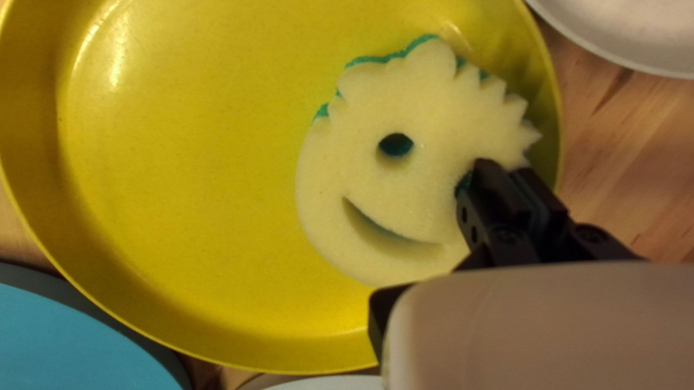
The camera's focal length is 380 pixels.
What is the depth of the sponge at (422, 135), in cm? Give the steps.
Actual size: about 9.7 cm
Endpoints: (336, 267), (470, 63)
Size in pixels = sqrt((470 - 336)^2 + (267 - 63)^2) = 244 px
Depth = focal length * actual size / size in pixels = 380 * 9.7 / 244 = 15.1 cm
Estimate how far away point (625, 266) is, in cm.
7.8
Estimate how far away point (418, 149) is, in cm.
14.6
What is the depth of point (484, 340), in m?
0.066
